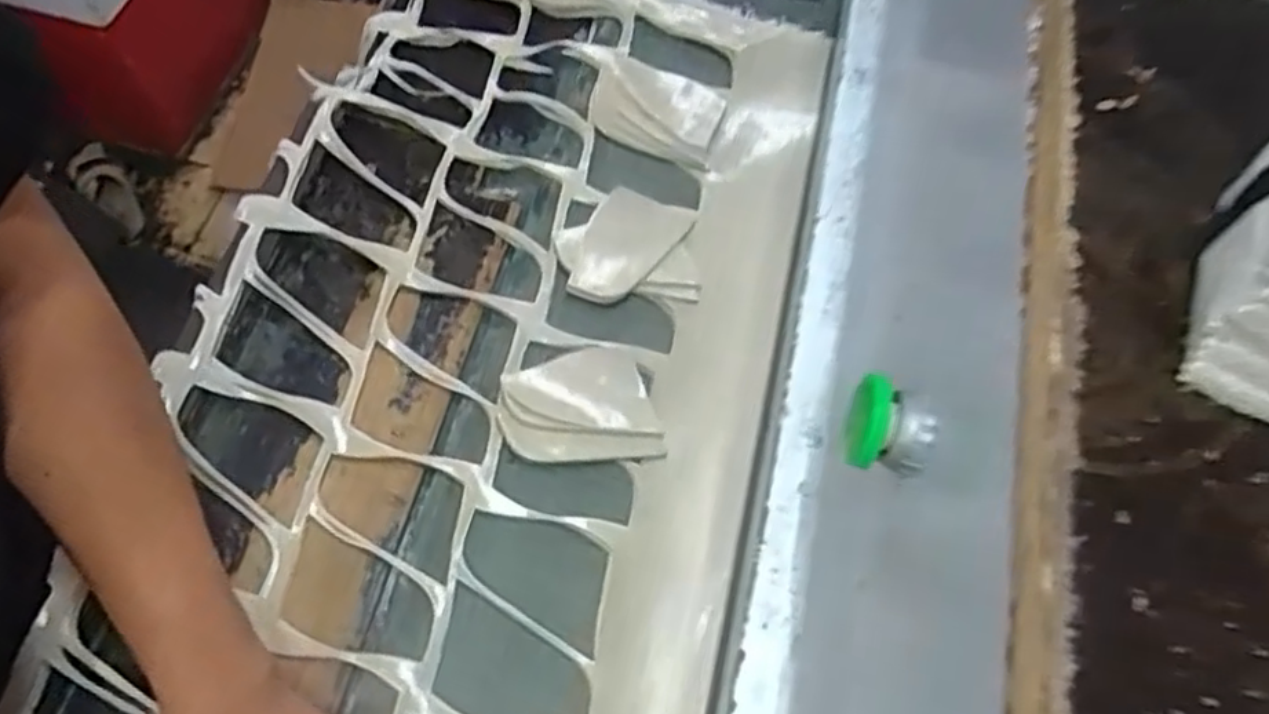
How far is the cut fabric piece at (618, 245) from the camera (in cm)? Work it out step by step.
Endpoints: (556, 250), (686, 250)
Actual size ~ 9.3 cm
Apparent size = 686 - 556 = 130 px
Focal length ~ 850 px
Depth = focal length * actual size / apparent size = 850 * 9.3 / 130 = 60.8 cm
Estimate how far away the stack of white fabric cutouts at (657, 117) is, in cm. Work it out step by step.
Endpoints: (593, 88), (716, 132)
Actual size ~ 10.4 cm
Apparent size = sqrt((716 - 593)**2 + (132 - 88)**2) = 131 px
Depth = focal length * actual size / apparent size = 850 * 10.4 / 131 = 67.5 cm
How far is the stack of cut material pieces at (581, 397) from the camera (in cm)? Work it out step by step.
Endpoints: (496, 417), (658, 417)
Actual size ~ 10.3 cm
Apparent size = 658 - 496 = 162 px
Depth = focal length * actual size / apparent size = 850 * 10.3 / 162 = 54.0 cm
